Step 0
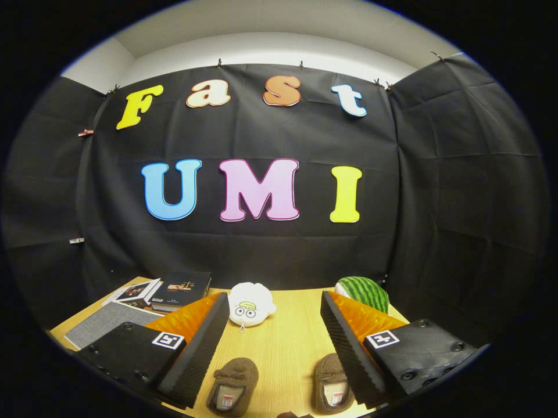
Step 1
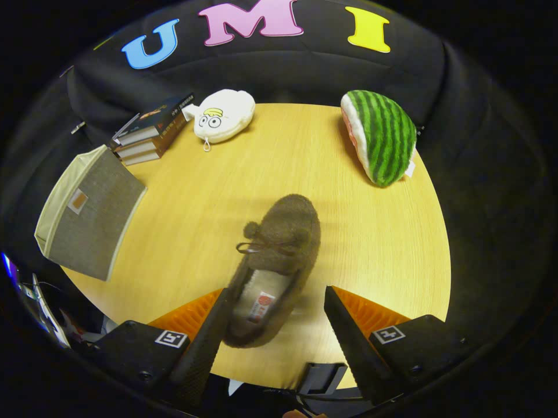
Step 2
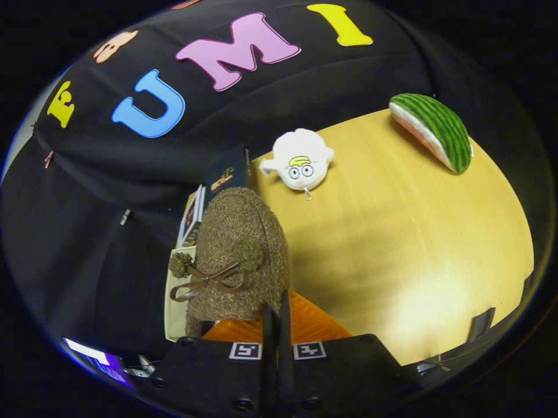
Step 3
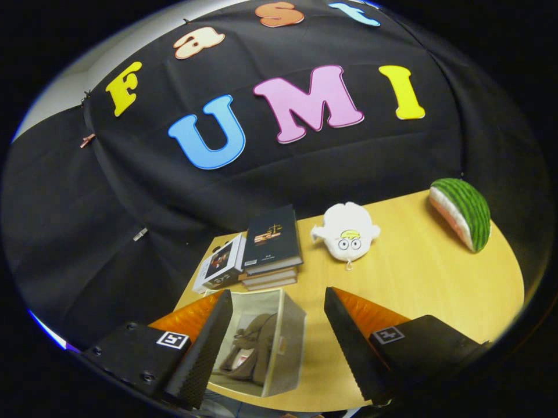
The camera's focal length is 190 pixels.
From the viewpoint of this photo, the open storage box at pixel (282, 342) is 242mm away.
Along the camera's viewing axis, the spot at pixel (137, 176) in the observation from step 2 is 818mm out.
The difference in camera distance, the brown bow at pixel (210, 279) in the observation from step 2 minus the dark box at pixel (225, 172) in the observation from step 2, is -463mm.
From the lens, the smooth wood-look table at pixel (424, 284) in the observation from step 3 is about 323mm away.
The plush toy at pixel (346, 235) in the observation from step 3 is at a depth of 480mm.
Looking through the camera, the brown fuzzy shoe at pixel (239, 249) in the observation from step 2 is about 126mm away.
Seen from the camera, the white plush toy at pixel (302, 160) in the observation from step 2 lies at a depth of 453mm.
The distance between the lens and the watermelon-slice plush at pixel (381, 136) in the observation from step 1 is 284mm.
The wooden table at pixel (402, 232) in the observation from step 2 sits 321mm from the camera.
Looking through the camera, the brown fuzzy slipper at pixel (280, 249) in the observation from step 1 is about 200mm away.
